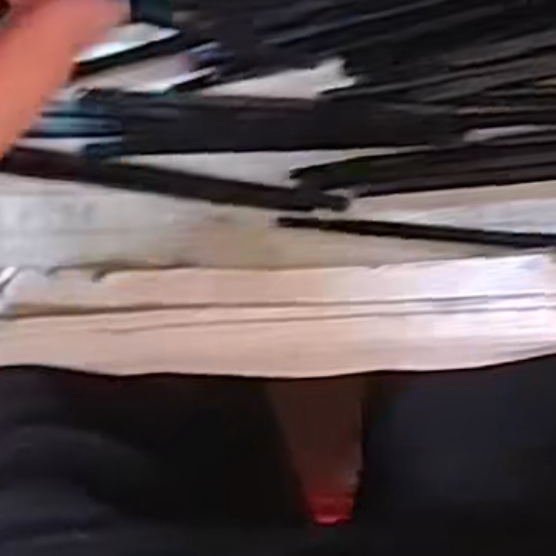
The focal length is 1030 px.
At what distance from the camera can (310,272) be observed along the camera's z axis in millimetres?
265

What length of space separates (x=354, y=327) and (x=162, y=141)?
0.230ft

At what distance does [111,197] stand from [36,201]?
0.064 feet

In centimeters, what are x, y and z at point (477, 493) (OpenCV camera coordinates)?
(8.4, 9.1, 43.4)

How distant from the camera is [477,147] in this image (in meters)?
0.28

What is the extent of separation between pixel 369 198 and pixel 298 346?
0.143ft

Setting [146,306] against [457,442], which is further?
[457,442]

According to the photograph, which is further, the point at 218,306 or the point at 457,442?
the point at 457,442

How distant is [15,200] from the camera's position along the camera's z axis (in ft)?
0.88

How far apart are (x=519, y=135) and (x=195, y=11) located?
0.09 meters

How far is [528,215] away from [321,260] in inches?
2.19

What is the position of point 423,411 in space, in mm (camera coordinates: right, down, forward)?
(63, 58, 448)

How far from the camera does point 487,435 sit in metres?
0.44

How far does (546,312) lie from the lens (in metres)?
0.27

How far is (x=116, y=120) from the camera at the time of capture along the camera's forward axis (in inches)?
10.73

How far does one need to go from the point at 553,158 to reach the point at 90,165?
0.399 ft

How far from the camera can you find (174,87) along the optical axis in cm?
27.4

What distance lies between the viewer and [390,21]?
278mm

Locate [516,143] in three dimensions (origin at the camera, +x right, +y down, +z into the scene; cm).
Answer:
(6.2, -3.5, 27.5)

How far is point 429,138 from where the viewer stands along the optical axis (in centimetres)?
27.5
